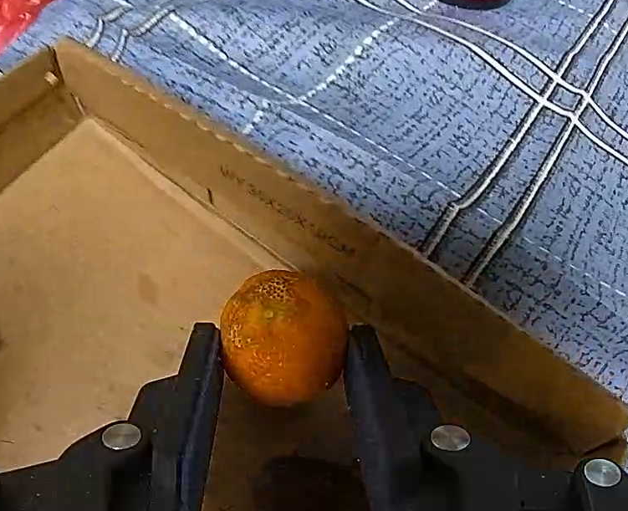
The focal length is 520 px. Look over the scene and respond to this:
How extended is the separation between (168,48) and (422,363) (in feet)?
0.481

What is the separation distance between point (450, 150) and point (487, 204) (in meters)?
0.025

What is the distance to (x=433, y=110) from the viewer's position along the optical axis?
0.181 meters

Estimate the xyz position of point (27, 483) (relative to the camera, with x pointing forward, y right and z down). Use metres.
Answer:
(0.070, -0.047, 0.040)

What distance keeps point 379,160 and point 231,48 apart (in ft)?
0.269

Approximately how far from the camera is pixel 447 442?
0.081m

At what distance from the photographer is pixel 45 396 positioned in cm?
12.8

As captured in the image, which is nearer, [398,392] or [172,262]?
[398,392]

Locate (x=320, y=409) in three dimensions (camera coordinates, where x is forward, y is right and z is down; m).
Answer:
(0.131, 0.002, 0.041)

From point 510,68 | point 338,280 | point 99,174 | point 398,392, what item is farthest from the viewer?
point 510,68

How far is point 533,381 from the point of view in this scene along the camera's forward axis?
4.15 inches

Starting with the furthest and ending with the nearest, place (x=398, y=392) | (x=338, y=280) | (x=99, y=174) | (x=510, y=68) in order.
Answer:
(x=510, y=68), (x=99, y=174), (x=338, y=280), (x=398, y=392)

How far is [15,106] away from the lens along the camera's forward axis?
148 mm

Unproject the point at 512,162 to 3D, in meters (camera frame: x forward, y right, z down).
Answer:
(0.171, 0.071, -0.032)

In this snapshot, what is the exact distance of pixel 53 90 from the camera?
0.156 metres

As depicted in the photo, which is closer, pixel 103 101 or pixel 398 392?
pixel 398 392

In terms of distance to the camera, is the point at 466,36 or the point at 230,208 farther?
the point at 466,36

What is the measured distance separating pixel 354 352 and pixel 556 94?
5.75 inches

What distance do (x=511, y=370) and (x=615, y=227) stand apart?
0.089 metres

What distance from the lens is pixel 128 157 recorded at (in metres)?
0.166

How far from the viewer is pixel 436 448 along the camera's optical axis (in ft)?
0.262

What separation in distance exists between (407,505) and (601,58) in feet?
0.714

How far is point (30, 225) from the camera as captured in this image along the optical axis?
154 millimetres
